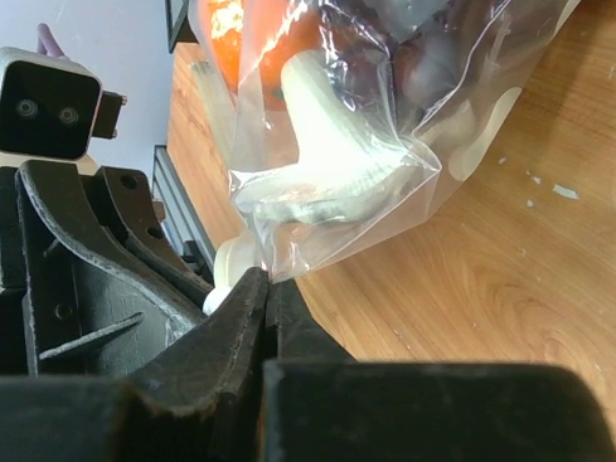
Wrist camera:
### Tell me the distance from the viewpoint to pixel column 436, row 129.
15.7 centimeters

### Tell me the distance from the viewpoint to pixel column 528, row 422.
3.3 centimeters

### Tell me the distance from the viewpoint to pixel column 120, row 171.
23.2 centimeters

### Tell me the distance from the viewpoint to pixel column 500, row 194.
18.2 centimeters

